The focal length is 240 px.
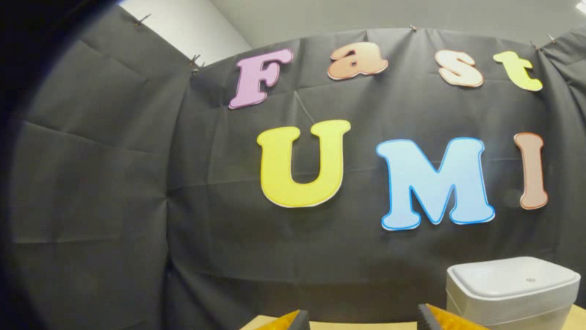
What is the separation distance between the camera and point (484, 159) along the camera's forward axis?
382 millimetres

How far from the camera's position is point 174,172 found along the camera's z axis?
671 millimetres

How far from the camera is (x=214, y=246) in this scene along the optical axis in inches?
21.96

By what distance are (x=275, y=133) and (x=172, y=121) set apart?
16.73 inches

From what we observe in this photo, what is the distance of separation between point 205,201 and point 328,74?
0.487 meters

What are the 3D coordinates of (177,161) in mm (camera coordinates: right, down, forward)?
(-365, -29, 678)

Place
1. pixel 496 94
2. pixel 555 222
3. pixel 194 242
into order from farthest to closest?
1. pixel 194 242
2. pixel 496 94
3. pixel 555 222

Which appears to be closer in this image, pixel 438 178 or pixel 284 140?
pixel 438 178

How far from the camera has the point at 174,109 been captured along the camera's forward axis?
74.5 cm

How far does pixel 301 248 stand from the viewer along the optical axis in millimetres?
482

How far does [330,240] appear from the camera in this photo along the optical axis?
1.529 ft

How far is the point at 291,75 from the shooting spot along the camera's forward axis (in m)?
0.622

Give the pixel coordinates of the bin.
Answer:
[512,295]

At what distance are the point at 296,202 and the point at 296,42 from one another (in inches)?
22.20

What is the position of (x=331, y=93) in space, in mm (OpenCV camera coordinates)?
(85, -203, 558)

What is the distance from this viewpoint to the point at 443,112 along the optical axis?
446mm

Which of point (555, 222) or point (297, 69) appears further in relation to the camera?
point (297, 69)

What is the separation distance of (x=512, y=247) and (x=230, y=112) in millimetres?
817

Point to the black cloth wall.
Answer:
[108,179]
